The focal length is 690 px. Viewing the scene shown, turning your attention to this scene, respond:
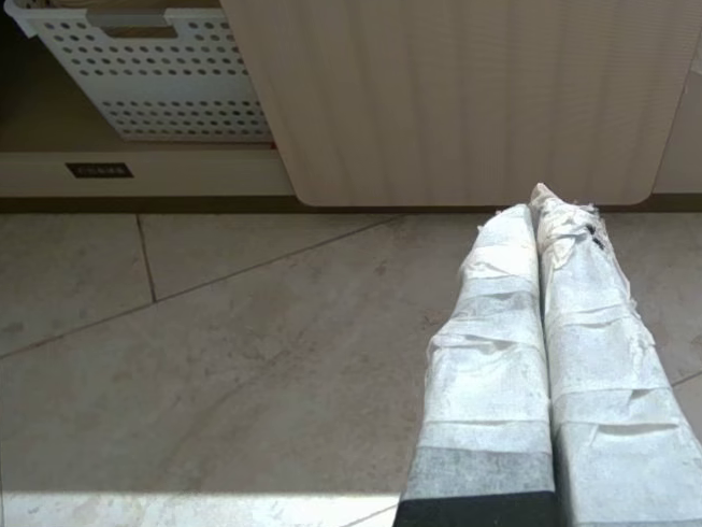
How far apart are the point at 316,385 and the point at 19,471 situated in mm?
312

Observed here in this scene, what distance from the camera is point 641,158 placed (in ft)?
2.242

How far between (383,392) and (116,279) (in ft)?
1.198

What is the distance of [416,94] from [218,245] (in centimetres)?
35.0

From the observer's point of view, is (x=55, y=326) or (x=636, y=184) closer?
(x=636, y=184)

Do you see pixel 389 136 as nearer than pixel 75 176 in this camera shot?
Yes

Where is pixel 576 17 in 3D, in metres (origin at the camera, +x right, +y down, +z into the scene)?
(0.188, -0.207, 0.551)

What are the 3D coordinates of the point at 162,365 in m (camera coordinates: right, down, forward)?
(-0.204, 0.113, 0.812)

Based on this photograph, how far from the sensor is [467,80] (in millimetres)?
631

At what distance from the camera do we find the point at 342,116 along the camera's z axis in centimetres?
69.8

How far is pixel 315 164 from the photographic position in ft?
2.520

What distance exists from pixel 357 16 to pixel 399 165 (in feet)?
0.646

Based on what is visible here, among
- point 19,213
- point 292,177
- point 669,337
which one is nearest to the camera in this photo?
point 669,337

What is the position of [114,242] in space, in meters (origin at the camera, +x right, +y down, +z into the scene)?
(-0.288, -0.026, 0.920)

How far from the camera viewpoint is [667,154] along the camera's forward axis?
69.1 cm

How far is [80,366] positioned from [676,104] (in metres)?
0.698

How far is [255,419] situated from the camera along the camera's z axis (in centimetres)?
75.4

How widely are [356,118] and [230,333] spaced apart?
0.291 metres

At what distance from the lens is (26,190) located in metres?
0.907

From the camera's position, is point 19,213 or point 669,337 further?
point 19,213

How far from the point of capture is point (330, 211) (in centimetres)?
88.6

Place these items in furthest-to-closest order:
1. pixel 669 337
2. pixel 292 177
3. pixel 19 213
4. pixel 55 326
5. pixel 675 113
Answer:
1. pixel 19 213
2. pixel 55 326
3. pixel 292 177
4. pixel 669 337
5. pixel 675 113

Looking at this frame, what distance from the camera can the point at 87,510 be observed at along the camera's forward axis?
73.9 centimetres
